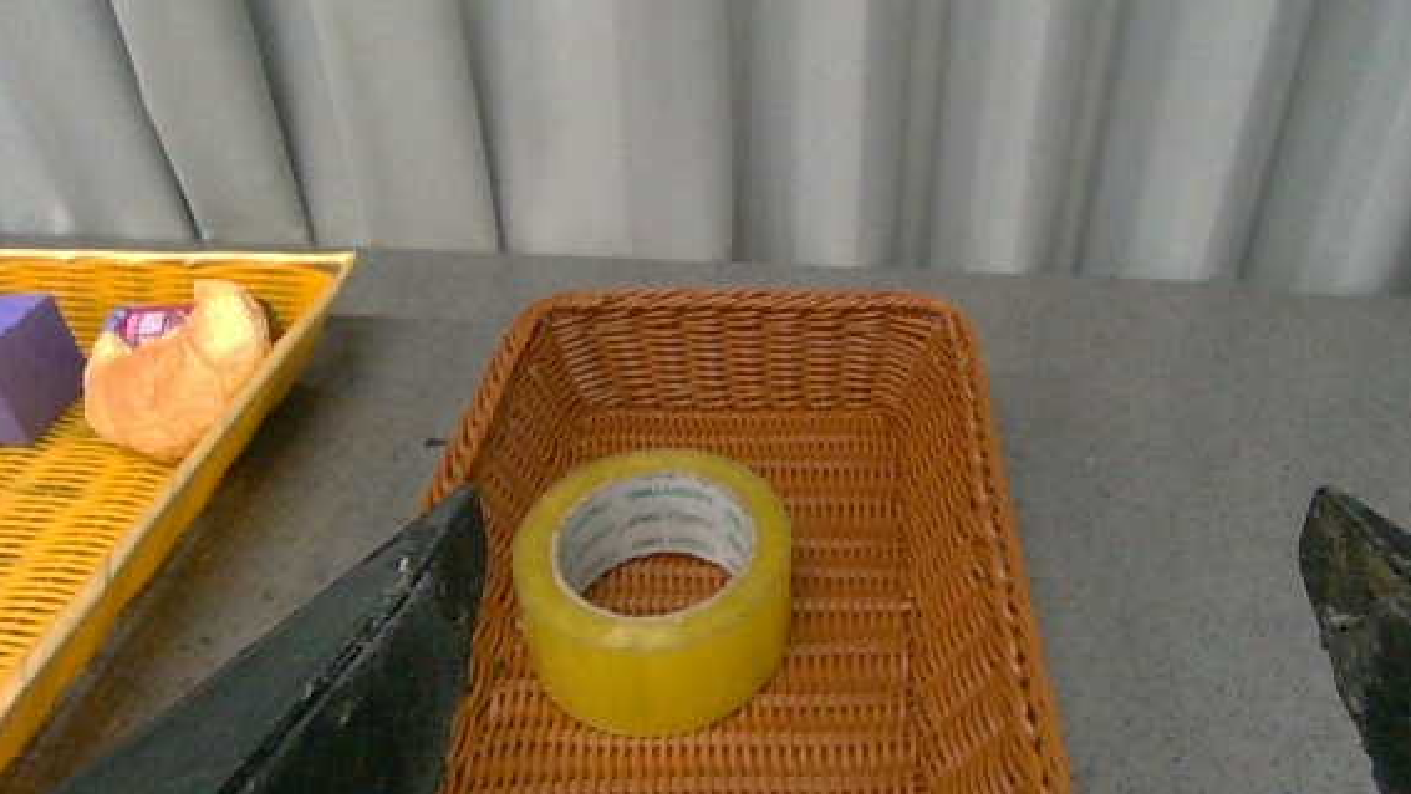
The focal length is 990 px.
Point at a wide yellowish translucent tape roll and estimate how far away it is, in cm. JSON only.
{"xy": [655, 675], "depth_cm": 35.6}
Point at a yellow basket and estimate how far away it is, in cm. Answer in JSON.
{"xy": [90, 513], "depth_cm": 49.1}
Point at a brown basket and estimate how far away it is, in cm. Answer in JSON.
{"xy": [899, 750], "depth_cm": 37.6}
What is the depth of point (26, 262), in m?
0.604
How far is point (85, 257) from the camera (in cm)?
60.1
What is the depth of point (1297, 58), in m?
0.664
